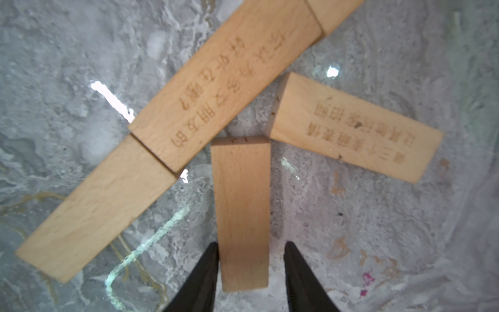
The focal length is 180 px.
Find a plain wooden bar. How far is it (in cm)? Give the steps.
Pixel: (243, 205)
Edge pixels: (216, 215), (270, 212)
Apparent size = sqrt((270 - 216)^2 + (215 - 212)^2) = 54 px
True size ≈ 2.4 cm
Distance = focal length * true size / apparent size = 180 * 2.4 / 54 = 8.0 cm
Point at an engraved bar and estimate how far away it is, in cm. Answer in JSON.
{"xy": [356, 127], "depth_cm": 7.2}
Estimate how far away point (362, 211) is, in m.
0.102
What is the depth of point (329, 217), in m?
0.102
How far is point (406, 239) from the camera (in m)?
0.111
